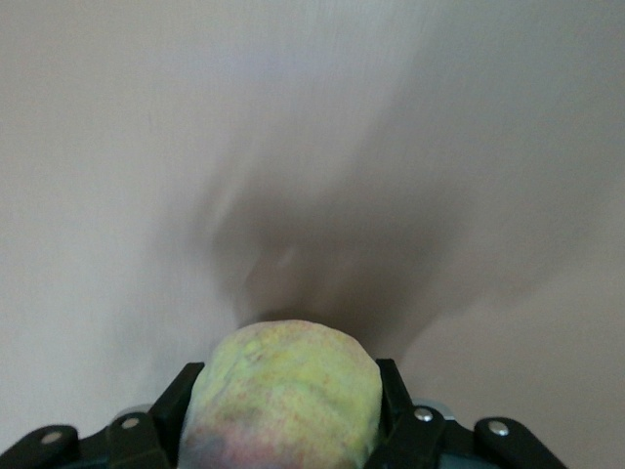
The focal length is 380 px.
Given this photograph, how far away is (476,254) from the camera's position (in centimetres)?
16.4

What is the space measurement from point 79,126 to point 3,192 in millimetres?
49

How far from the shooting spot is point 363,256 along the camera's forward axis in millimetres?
166

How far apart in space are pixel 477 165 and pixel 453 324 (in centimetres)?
7.3

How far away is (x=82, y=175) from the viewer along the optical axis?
0.162 metres

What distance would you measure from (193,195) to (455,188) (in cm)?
11.0

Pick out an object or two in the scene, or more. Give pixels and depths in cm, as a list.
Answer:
- peach [284,401]: 10.5 cm

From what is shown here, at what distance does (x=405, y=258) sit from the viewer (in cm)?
16.6

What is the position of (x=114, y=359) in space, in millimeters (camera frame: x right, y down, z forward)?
(-101, 62, 190)

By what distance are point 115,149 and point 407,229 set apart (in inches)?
5.04

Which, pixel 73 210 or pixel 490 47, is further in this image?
pixel 73 210

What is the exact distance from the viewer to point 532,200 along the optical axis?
0.510ft

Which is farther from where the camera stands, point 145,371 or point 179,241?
point 145,371

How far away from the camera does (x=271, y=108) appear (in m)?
0.150

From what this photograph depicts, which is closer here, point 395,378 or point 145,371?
point 395,378

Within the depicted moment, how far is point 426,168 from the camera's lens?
0.505ft

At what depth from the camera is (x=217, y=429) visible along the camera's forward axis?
0.337 feet

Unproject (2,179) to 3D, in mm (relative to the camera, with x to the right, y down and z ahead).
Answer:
(-137, -25, 164)
